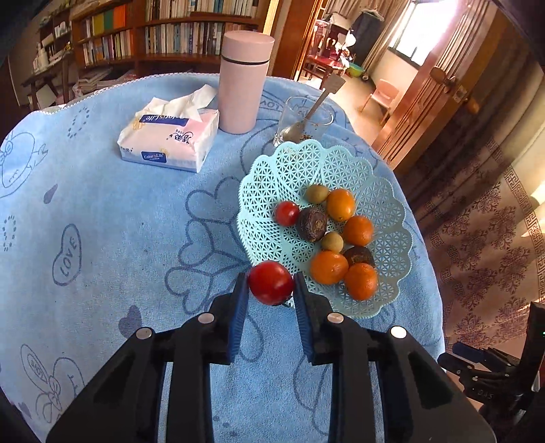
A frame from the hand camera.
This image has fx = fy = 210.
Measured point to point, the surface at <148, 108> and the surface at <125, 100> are 0.136 metres apart.
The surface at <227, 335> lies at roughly 0.069 metres from the camera.
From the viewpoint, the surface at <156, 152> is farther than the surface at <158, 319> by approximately 0.048 metres.
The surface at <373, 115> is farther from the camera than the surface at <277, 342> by 2.021 metres.
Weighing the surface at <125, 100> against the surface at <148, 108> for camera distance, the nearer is the surface at <148, 108>.
